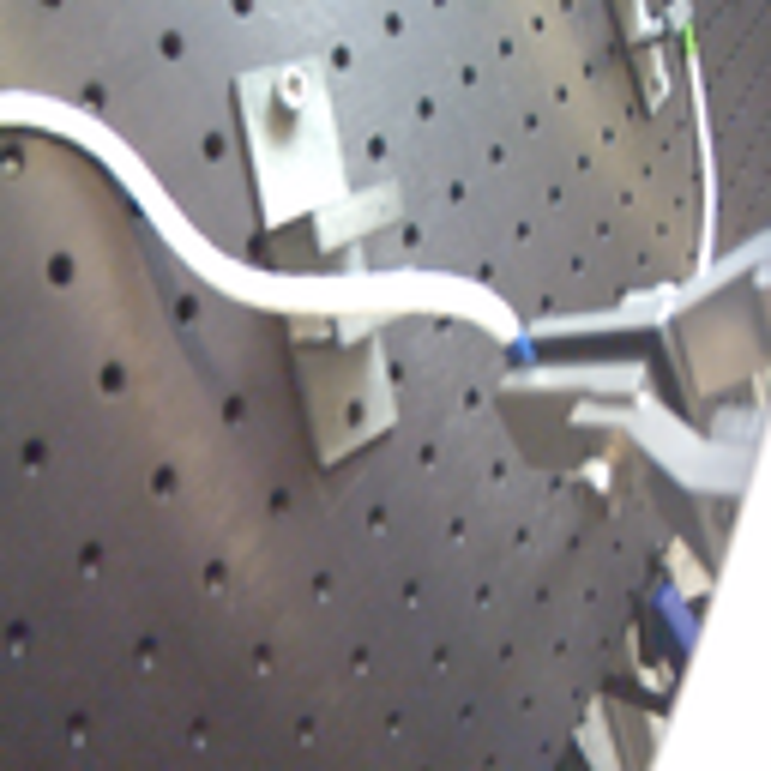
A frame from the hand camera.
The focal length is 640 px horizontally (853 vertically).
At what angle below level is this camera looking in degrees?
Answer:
54°.
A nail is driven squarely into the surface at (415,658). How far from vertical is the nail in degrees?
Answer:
0°.
